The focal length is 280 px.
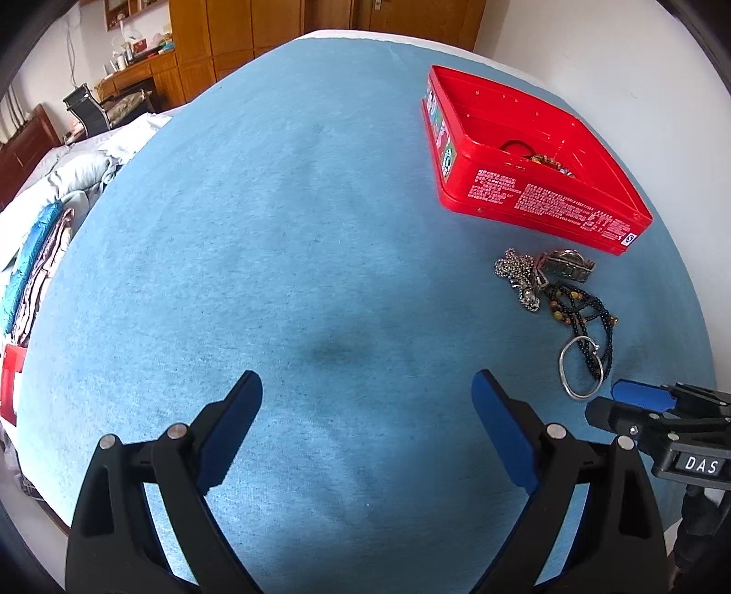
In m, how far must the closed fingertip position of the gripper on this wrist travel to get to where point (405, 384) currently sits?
0.029

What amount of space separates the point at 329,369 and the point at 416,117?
1.070 ft

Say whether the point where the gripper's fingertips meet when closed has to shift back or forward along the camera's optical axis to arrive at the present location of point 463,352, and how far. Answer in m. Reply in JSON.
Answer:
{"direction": "forward", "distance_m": 0.030}

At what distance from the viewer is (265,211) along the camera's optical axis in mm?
198

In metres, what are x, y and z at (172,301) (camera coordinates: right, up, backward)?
(-0.130, 0.002, -0.156)

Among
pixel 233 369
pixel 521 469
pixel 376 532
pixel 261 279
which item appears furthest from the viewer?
pixel 261 279

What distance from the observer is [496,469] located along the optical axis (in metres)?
0.128

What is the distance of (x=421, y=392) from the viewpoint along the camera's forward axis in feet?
0.482

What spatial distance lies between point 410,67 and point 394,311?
1.867 ft

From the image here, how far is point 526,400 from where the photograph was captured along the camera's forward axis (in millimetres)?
149

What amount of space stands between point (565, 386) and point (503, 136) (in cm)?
33.2

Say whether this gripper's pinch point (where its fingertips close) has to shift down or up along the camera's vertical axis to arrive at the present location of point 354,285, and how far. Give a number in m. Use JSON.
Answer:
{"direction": "up", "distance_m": 0.046}

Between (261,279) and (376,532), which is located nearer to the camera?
(376,532)

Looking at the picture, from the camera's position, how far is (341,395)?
142 millimetres

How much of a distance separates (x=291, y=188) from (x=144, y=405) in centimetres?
19.4

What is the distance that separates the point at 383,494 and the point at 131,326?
19.0 centimetres

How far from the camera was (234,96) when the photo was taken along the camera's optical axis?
0.319 metres

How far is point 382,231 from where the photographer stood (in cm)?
19.8

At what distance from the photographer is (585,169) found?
0.286m

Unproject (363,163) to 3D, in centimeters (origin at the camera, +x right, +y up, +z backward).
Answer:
(-0.4, 13.0, -23.8)

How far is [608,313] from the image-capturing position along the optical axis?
0.590ft

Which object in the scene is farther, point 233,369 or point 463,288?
point 463,288

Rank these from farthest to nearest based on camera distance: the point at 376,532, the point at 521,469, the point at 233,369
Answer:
the point at 233,369, the point at 376,532, the point at 521,469

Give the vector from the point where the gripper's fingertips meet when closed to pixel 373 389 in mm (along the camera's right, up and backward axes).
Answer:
(3, -10, -15)

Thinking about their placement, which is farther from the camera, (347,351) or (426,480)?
(347,351)

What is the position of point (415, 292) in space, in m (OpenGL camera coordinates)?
(0.030, 0.007, -0.176)

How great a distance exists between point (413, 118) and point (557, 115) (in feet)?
0.767
